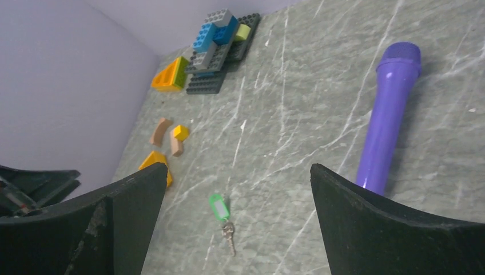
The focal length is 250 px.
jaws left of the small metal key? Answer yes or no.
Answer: No
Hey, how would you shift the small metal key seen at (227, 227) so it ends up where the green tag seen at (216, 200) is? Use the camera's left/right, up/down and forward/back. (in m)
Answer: 0.021 m left, then 0.042 m up, then 0.012 m forward
